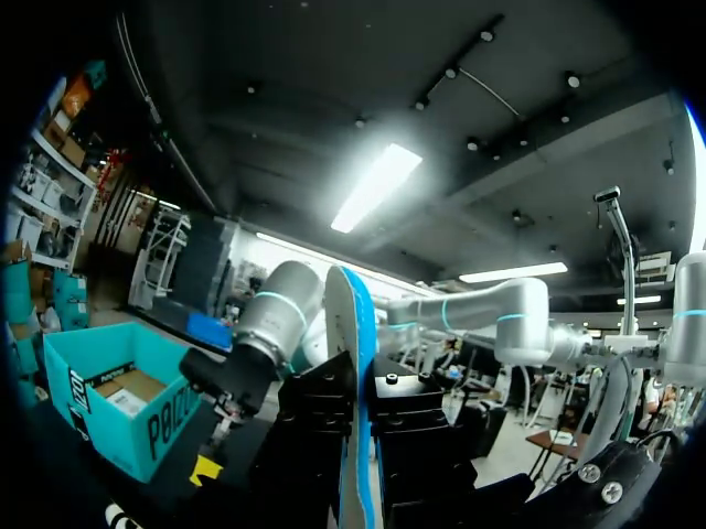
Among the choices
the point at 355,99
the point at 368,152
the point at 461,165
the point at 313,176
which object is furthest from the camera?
the point at 313,176

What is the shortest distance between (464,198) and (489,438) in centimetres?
247.6

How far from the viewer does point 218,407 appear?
193mm

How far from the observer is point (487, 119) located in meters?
1.432

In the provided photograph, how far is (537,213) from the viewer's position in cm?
223.8

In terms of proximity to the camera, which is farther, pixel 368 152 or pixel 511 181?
pixel 368 152

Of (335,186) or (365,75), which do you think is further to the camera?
(335,186)

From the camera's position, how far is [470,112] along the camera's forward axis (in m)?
1.442

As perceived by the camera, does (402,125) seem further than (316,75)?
Yes

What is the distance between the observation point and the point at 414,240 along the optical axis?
399.9cm

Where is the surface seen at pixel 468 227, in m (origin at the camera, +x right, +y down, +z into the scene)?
(1.572, -0.636, 3.083)

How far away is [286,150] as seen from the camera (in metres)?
2.535

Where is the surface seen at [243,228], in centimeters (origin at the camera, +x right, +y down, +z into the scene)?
(-245.8, -90.4, 443.7)

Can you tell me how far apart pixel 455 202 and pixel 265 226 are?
3497 mm

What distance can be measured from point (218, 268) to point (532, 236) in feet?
12.565

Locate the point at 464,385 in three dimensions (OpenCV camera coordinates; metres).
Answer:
(0.989, 1.070, 1.847)

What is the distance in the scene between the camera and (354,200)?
235.6cm

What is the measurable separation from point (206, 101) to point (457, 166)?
2966 mm

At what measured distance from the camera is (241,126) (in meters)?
2.161

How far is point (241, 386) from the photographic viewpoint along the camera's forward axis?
218mm

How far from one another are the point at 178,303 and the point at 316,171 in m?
2.285

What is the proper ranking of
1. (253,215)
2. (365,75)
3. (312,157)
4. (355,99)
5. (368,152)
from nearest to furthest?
(365,75), (355,99), (368,152), (312,157), (253,215)

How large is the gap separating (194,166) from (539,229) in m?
5.362
